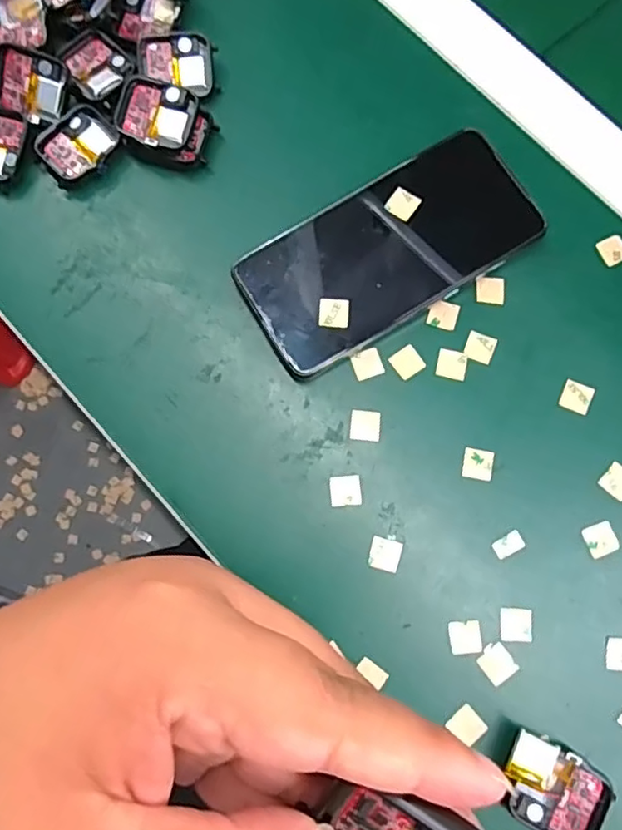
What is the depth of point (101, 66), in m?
0.350
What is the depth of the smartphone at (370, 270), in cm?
33.2
